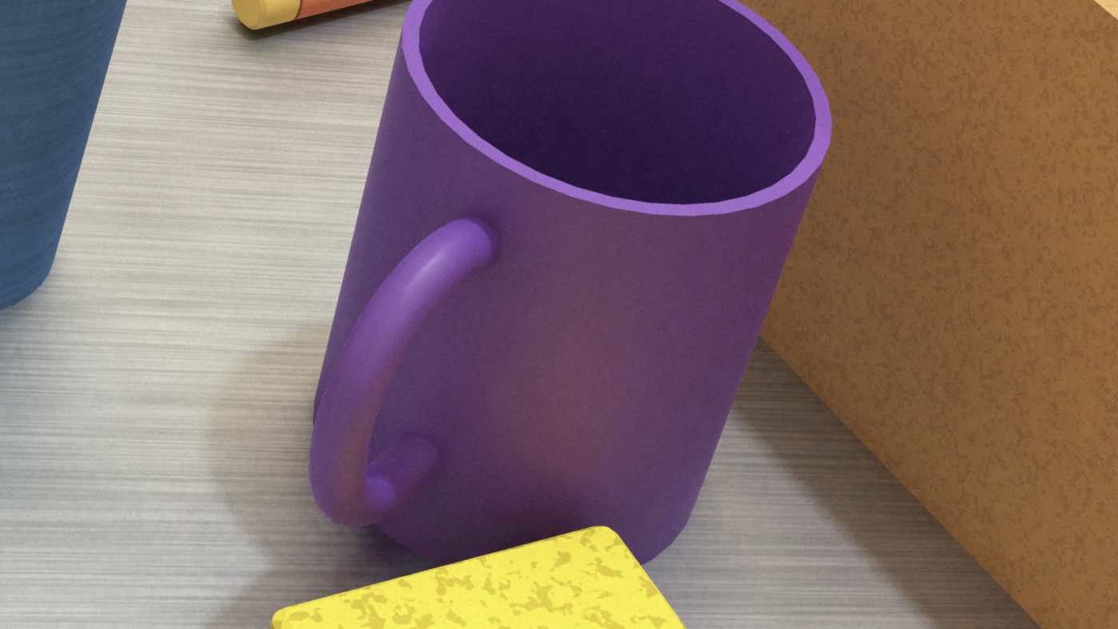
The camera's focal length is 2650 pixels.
<question>Depth of the mug located at 557,278 from the viewer?
A. 220 cm
B. 77 cm
C. 45 cm
D. 130 cm</question>
<answer>C</answer>
<question>Give me the depth of the spot at pixel 633,154.
A. 53 cm
B. 98 cm</question>
<answer>A</answer>
<question>Tell me the distance from the viewpoint to the spot at pixel 908,492.
A. 77 cm
B. 55 cm</question>
<answer>B</answer>
<question>i need the depth for the spot at pixel 531,471
A. 48 cm
B. 24 cm</question>
<answer>A</answer>
<question>Would the spot at pixel 996,148 be more than 32 cm from the camera in this shot?
A. Yes
B. No</question>
<answer>A</answer>
<question>depth from camera for the spot at pixel 995,516
A. 36 cm
B. 53 cm
C. 114 cm
D. 78 cm</question>
<answer>B</answer>
<question>Estimate how far from the lens the spot at pixel 1048,468 is.
A. 51 cm
B. 29 cm
C. 161 cm
D. 91 cm</question>
<answer>A</answer>
